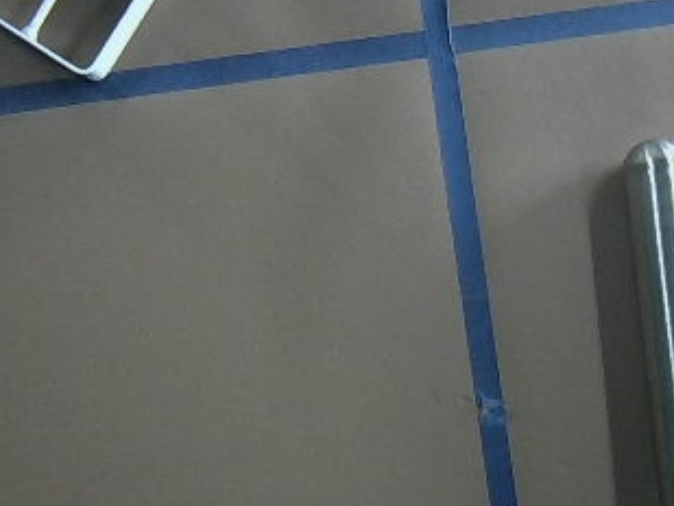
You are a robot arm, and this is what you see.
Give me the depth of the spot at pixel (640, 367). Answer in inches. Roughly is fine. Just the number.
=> 14
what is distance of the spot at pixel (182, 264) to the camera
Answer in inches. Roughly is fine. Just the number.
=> 15
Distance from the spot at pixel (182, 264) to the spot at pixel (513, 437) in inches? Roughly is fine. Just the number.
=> 5
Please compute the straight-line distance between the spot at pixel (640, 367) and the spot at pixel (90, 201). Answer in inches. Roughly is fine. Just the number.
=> 8
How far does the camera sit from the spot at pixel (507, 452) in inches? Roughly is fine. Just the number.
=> 14
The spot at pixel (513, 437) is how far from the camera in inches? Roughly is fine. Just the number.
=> 14
